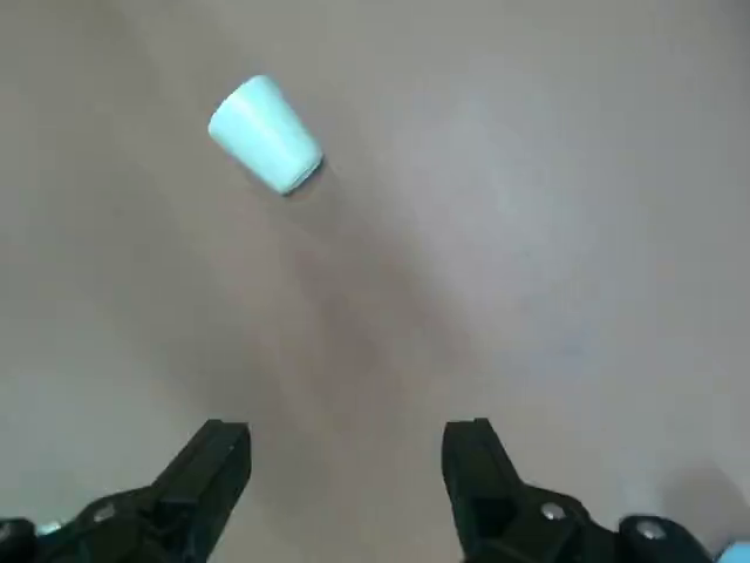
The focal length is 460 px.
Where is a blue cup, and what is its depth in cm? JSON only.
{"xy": [253, 123], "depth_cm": 38.2}
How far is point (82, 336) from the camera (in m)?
0.510
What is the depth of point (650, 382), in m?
0.437
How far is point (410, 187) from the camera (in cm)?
43.7
